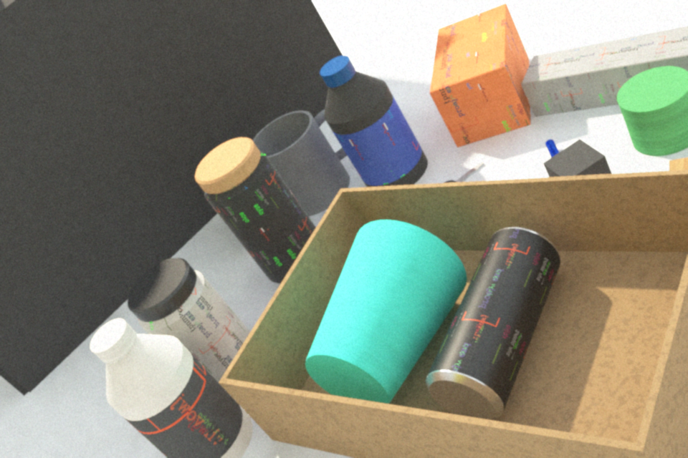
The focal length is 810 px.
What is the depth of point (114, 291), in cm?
86.3
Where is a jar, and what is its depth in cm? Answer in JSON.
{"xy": [255, 205], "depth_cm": 69.1}
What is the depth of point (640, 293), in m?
0.546
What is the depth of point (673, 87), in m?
0.617
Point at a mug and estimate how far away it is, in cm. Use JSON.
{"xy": [304, 159], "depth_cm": 78.0}
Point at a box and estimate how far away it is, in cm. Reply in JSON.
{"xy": [481, 76], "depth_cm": 72.3}
